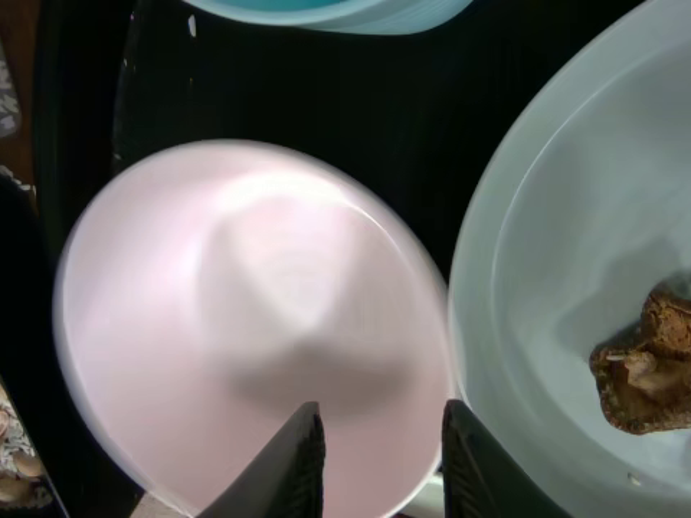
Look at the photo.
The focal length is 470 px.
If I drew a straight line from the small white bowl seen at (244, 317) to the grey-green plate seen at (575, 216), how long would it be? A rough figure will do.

118 millimetres

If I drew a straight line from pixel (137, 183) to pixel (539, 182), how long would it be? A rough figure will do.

113 millimetres

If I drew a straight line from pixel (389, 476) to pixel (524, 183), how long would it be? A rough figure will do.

96 millimetres

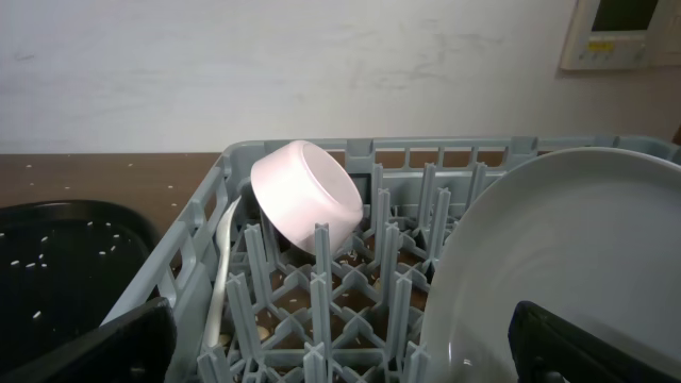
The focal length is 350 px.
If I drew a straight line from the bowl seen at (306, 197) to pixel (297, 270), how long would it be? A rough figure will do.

80 millimetres

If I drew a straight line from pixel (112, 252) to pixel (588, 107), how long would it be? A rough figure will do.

742 millimetres

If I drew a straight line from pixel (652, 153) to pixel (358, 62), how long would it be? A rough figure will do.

400 millimetres

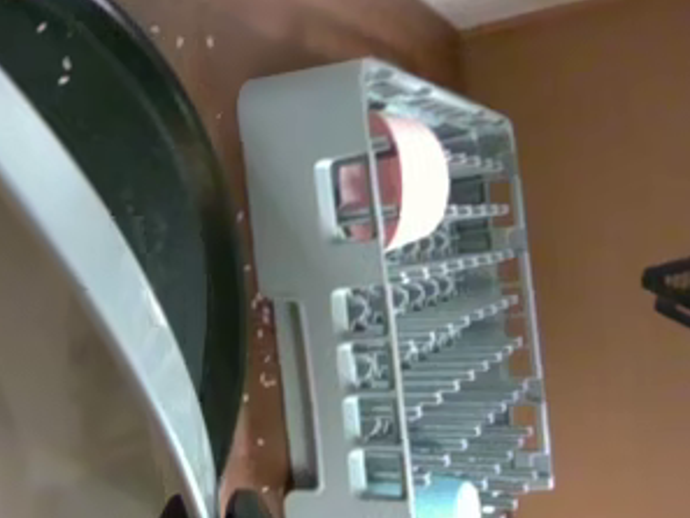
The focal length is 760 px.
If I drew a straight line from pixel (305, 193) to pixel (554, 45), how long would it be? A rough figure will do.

720 millimetres

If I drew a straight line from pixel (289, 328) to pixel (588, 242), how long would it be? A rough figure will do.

671 millimetres

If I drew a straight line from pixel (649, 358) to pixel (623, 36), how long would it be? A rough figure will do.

448 millimetres

